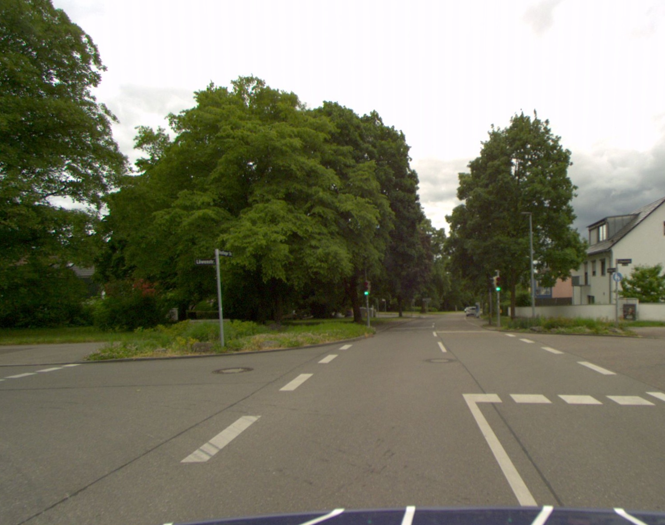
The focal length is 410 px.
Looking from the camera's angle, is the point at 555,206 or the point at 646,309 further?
the point at 555,206

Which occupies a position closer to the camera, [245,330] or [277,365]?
[277,365]

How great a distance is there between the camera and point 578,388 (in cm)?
659

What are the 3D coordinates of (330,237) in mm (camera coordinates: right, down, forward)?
(139, -1245, 21775)

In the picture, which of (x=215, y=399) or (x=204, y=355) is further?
(x=204, y=355)

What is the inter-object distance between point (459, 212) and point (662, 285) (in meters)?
21.8

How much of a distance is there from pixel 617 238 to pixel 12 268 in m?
35.1

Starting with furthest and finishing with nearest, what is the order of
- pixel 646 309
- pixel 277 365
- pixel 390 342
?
pixel 646 309 → pixel 390 342 → pixel 277 365

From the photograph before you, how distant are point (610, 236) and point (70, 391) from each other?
34.1m

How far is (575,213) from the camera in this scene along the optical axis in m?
23.0

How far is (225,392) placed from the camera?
25.5ft

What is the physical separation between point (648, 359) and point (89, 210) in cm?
2124

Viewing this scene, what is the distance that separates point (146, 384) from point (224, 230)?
12.9m

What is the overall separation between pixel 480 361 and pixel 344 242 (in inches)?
515

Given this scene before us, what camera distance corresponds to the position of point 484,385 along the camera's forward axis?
7245 millimetres

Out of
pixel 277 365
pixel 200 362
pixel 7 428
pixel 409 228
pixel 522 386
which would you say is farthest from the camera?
pixel 409 228

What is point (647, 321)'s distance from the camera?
1913cm

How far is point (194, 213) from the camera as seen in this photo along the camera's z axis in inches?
821

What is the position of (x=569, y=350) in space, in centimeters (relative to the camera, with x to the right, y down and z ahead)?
(755, 272, 1150)

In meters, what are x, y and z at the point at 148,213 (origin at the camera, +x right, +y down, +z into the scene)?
(-9.59, -2.51, 24.98)

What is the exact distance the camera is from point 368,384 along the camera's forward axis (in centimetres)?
771

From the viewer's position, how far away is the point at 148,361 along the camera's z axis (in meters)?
11.7

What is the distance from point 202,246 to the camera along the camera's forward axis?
2053 centimetres
